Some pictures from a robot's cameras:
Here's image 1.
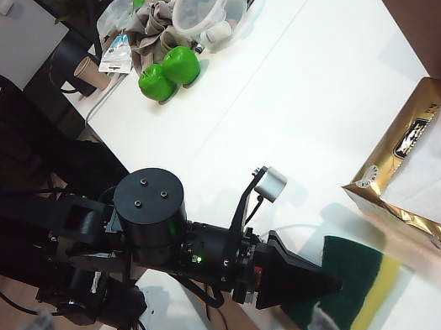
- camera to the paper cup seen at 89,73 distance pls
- 1285 millimeters
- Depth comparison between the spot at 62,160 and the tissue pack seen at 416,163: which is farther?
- the spot at 62,160
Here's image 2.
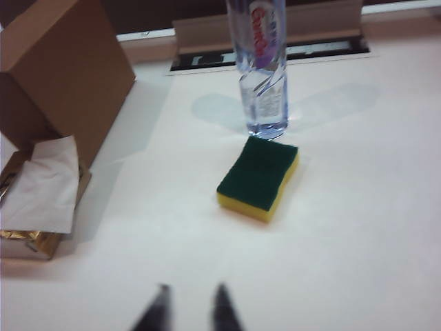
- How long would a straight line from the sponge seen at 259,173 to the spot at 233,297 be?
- 145 millimeters
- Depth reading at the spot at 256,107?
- 419 millimeters
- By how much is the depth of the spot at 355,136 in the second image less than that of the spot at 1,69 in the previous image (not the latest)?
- 2698 millimeters
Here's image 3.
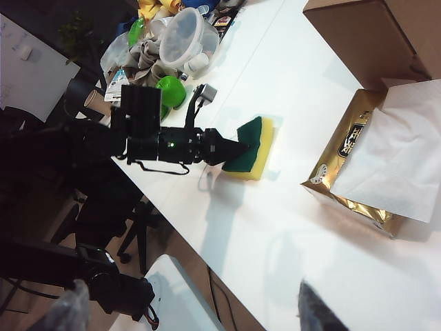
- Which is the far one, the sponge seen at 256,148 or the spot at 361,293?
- the sponge seen at 256,148
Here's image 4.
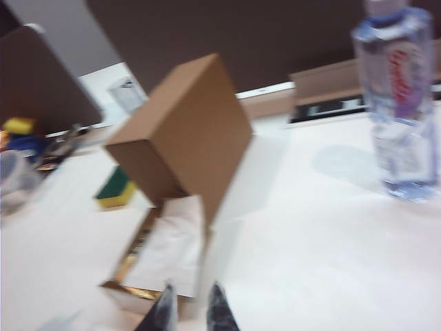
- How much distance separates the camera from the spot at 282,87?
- 728 millimeters
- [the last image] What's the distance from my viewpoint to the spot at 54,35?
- 1563 millimeters
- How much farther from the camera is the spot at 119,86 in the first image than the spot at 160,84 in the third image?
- 377 millimeters
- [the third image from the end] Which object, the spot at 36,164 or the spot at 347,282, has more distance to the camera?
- the spot at 36,164
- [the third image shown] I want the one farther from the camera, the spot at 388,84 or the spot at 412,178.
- the spot at 388,84
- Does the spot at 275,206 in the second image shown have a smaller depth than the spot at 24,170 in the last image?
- yes
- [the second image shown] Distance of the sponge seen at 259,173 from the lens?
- 387 millimeters
